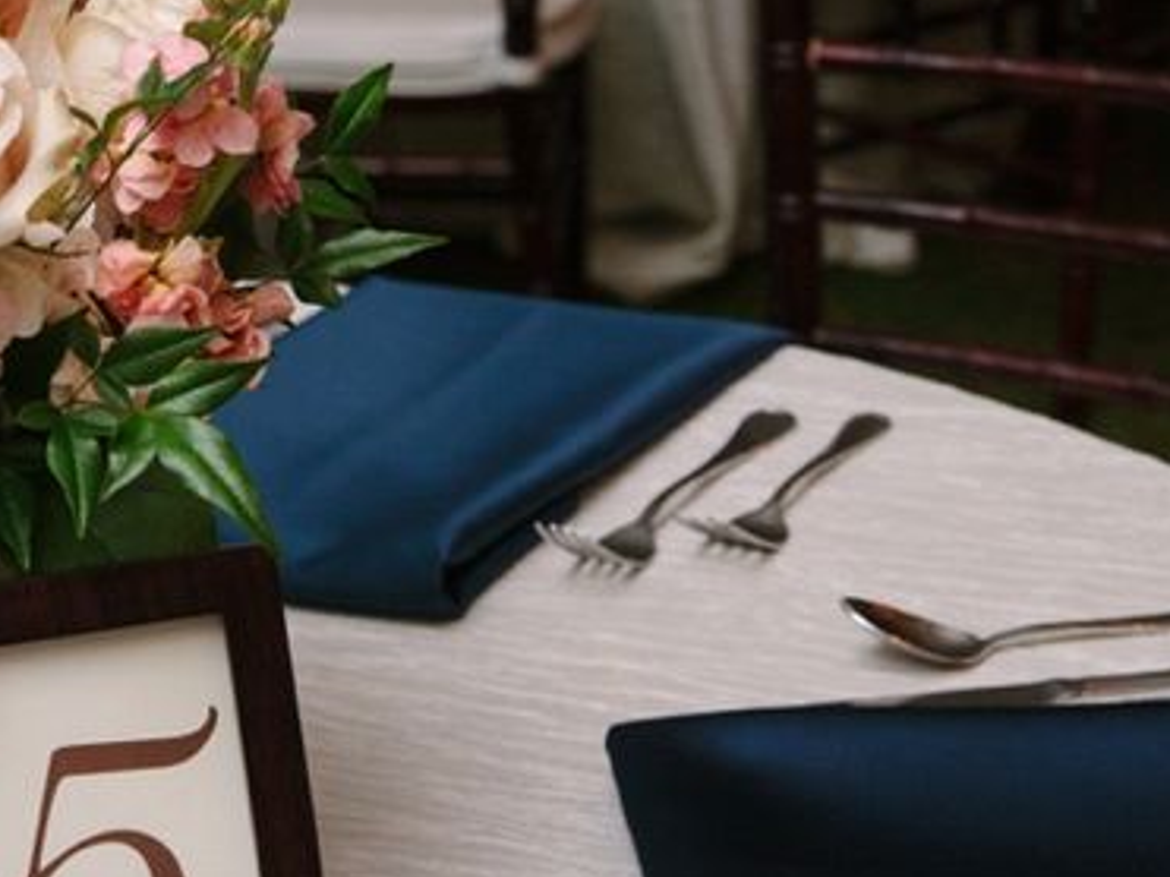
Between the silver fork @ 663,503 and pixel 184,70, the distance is 0.47m.
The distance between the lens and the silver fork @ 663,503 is 2.27m.
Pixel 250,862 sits 1.91m from the camera.
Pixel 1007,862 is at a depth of 2.02m.
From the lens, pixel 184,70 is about 1.90m away.
